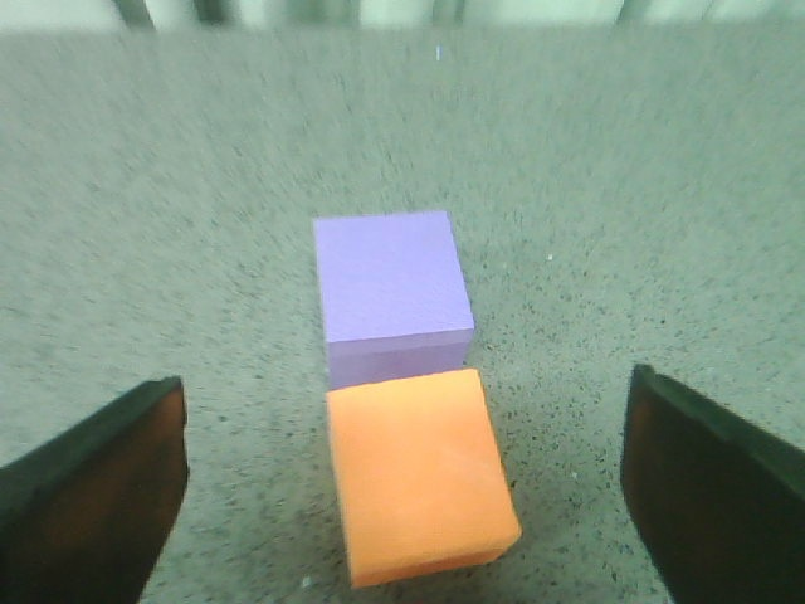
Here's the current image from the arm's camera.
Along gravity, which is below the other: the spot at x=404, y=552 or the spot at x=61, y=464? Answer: spot at x=404, y=552
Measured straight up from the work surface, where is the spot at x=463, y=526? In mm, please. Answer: 59
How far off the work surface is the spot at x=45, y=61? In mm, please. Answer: 0
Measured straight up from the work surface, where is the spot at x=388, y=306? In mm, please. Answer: 60
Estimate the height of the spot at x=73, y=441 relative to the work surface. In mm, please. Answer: 199
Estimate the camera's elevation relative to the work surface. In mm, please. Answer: 276
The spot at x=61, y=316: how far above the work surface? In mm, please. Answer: 0
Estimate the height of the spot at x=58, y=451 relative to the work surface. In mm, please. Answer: 201
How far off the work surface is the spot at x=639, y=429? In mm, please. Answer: 187
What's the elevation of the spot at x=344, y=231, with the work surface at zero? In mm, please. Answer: 60
